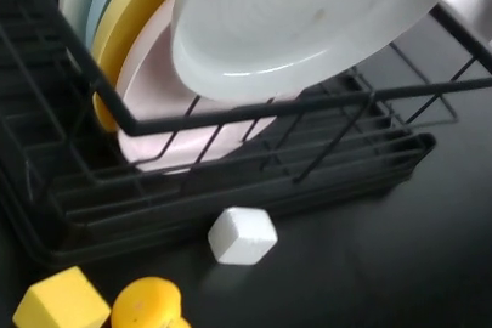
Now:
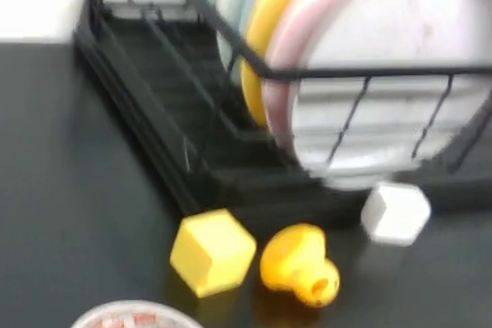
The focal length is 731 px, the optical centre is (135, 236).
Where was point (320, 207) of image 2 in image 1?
[168, 230]
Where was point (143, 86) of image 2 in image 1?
out of view
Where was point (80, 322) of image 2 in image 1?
out of view
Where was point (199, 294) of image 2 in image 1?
out of view
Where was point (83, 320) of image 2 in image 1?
out of view
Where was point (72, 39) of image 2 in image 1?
out of view
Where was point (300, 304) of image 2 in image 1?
out of view
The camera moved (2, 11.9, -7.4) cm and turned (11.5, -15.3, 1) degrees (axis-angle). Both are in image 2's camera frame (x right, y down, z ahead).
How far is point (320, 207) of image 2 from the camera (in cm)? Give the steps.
Match in image 1: (168, 230)
Lens distortion: small
With the camera's turn undone = (168, 230) rotated by (-11.5, 15.3, -1) degrees = (375, 380)
Parallax in y = 380 − 207 = 173 px
Pixels from centre = 380 − 236 = 144 px
Depth = (focal length × move down − pixels from centre × move ahead) / parallax = (731 × 11.9 − 144 × (-7.4)) / 173 = (8698.9 − (-1065.6)) / 173 = 9764.5 / 173 = 56.4 cm
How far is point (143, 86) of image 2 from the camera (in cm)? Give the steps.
Match in image 1: out of view, so can't triangulate
Depth ≈ 61.8 cm
